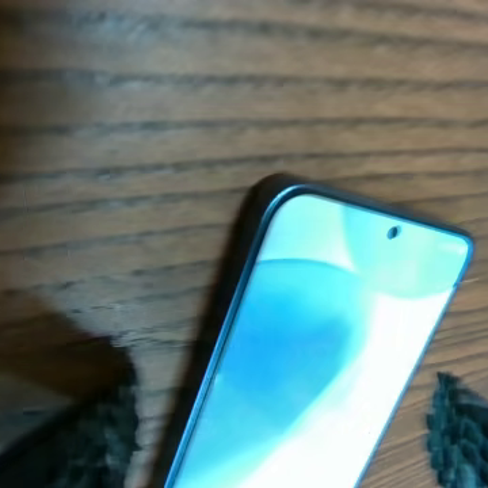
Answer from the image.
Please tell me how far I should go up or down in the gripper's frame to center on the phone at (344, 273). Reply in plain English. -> It's 2.0 centimeters up.
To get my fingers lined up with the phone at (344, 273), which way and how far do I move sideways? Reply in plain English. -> Something like 1.5 centimeters right.
